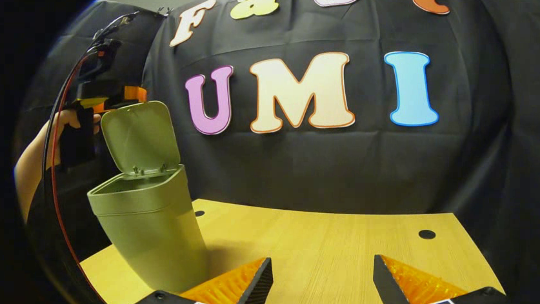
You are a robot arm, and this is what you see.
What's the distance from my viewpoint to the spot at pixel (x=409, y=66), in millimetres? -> 512 millimetres
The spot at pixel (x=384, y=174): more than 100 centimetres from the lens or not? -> no
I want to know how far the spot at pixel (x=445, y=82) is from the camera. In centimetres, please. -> 46.5 centimetres
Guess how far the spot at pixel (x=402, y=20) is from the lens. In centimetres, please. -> 49.8 centimetres
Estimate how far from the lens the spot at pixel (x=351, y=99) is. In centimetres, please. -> 61.9 centimetres
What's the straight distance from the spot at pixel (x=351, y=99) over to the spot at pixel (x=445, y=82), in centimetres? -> 34.6 centimetres
